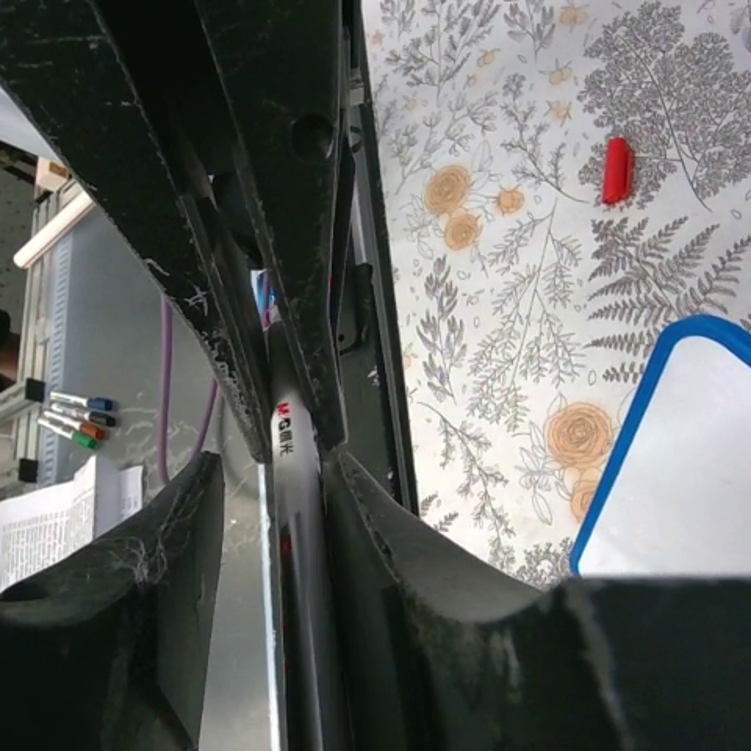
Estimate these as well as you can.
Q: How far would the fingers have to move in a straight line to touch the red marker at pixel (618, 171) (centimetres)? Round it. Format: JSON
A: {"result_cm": 37}
